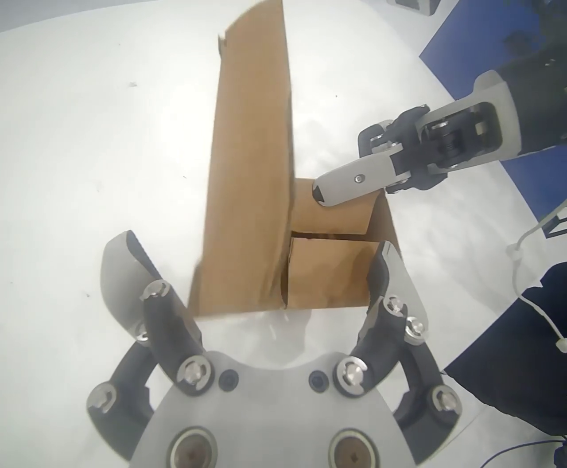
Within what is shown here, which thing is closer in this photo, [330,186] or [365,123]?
[330,186]

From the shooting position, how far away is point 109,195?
0.193m

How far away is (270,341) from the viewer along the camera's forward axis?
0.583 feet

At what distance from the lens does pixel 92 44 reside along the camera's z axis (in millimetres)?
245

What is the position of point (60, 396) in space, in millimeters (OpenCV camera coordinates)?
(-160, 121, 139)

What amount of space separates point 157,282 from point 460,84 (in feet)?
1.803

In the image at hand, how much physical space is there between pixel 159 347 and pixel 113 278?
3.6 cm

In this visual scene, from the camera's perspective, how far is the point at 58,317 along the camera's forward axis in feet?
0.511

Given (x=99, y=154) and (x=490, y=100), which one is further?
(x=99, y=154)

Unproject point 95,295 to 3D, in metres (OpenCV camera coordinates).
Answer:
(-0.147, 0.051, 0.166)

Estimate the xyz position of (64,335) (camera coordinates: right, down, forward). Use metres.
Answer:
(-0.165, 0.079, 0.152)

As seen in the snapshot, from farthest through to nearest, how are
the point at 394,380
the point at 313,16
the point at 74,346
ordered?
the point at 313,16 → the point at 394,380 → the point at 74,346

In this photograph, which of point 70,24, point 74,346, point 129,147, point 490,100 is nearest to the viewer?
point 490,100

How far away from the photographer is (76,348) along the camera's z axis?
15.1cm

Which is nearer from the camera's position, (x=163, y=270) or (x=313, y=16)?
(x=163, y=270)

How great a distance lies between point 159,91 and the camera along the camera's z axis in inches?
9.44

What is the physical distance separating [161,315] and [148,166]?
0.188m

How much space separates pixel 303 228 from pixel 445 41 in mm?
522

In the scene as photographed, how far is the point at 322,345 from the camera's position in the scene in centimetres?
18.6

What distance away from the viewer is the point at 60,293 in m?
0.161

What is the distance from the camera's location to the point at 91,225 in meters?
0.182

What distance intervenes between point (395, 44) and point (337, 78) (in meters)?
0.189

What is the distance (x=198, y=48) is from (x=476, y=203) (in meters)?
0.433
